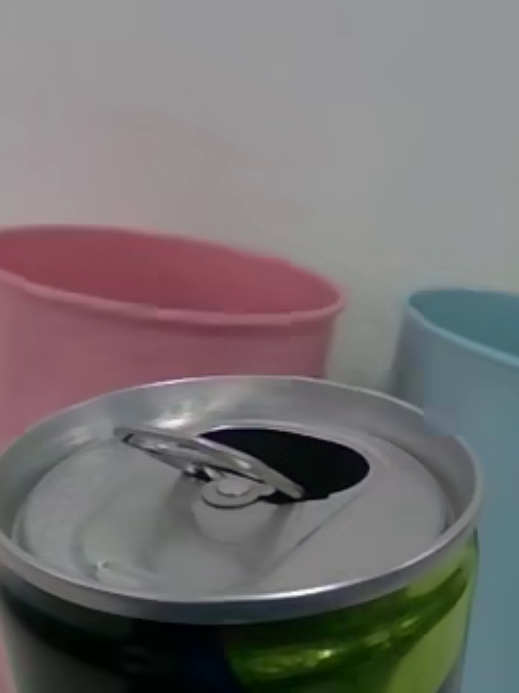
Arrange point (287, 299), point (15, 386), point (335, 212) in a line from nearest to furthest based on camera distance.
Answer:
point (15, 386)
point (287, 299)
point (335, 212)

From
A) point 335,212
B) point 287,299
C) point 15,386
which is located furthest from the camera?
point 335,212

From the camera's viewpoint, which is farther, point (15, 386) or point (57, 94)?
point (57, 94)

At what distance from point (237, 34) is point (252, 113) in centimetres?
3.9

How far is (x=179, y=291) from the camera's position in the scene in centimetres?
44.1

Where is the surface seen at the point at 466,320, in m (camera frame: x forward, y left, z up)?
(0.434, -0.109, 0.013)

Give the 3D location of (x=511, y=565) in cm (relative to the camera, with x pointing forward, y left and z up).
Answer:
(32.3, -10.2, -8.9)

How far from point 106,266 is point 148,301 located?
2.8cm

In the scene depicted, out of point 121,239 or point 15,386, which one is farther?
point 121,239

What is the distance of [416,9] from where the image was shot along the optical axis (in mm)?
457

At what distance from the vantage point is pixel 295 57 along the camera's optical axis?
0.450m

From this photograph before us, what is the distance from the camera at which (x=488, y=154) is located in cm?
49.1

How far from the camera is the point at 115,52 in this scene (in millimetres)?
427

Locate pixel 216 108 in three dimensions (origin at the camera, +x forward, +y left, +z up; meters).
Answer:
(0.449, 0.023, 0.125)

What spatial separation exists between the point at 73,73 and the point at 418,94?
187 mm

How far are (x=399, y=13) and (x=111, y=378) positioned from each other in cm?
27.8

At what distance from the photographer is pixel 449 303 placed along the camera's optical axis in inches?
16.72

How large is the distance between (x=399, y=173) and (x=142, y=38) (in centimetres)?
15.9

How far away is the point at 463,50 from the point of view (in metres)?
0.470

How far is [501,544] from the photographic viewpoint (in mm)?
323

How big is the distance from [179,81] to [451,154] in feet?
0.529

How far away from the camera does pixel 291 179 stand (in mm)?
468

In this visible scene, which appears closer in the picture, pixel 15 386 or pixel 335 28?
pixel 15 386
